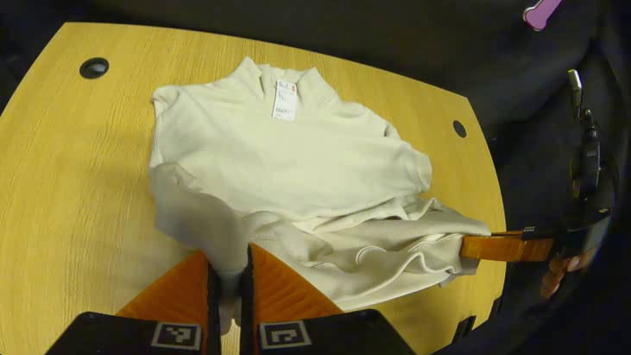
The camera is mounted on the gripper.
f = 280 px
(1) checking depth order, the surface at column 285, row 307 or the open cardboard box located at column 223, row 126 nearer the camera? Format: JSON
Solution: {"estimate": null}
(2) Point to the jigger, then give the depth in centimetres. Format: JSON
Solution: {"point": null, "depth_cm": null}
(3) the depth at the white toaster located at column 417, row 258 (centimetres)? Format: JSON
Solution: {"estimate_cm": null}
